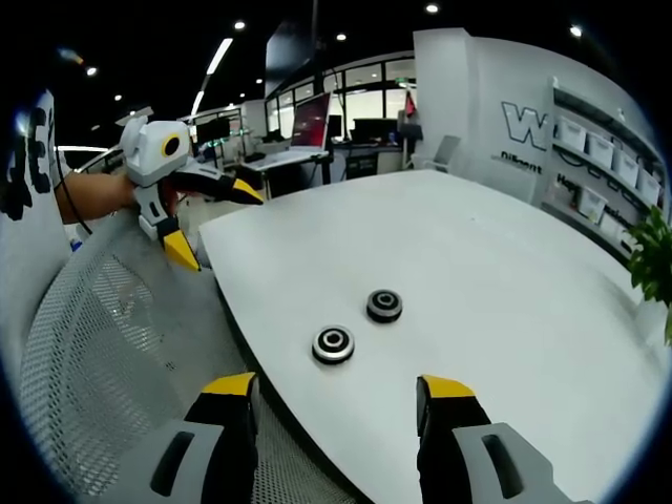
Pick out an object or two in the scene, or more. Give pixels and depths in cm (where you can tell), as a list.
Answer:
- wheels [333, 343]: 20.9 cm
- grey mesh chair seat [116, 326]

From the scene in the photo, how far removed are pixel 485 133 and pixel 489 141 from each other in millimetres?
85

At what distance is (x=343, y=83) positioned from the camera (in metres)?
3.104

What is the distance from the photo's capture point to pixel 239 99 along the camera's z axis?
11.736 ft

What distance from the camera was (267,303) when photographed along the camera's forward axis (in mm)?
284

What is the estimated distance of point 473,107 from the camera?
1.486 meters

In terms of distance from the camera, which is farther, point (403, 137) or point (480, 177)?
point (403, 137)

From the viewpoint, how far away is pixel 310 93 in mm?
3558

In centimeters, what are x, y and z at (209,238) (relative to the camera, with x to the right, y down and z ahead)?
(-30.4, -6.5, 45.8)

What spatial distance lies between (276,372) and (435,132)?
8.369 feet

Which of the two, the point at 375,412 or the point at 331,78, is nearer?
the point at 375,412

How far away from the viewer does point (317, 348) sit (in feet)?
0.683

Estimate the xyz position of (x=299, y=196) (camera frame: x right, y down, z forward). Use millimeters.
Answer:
(-119, -213, 653)

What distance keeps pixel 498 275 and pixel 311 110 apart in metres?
0.837

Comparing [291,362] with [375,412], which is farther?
[291,362]

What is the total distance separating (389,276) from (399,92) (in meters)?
3.667

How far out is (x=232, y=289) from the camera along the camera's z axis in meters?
0.309

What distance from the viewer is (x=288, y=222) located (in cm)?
50.0
